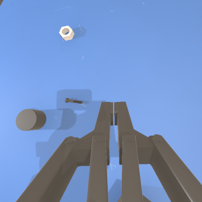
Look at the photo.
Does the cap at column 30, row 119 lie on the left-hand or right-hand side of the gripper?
Hmm, left.
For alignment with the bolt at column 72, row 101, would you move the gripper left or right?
The bolt at column 72, row 101? left.
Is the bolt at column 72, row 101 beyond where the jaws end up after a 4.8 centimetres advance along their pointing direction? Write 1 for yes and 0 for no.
1
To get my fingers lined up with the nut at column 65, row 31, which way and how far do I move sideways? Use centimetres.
Just about 8.0 centimetres left.
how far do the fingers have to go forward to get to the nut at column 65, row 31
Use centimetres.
I'd say 15.2 centimetres.
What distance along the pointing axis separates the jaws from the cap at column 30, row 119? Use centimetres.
Roughly 5.0 centimetres ahead of the tips.
